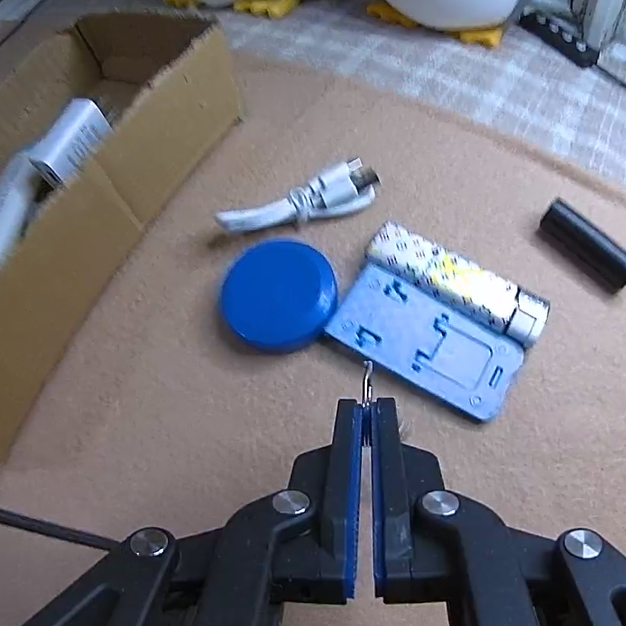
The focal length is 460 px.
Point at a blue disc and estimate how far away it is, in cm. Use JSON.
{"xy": [279, 296], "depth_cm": 18.5}
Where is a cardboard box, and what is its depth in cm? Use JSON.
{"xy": [36, 285], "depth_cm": 15.7}
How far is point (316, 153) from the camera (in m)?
0.237
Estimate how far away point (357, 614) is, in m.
0.139
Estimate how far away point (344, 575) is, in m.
0.061
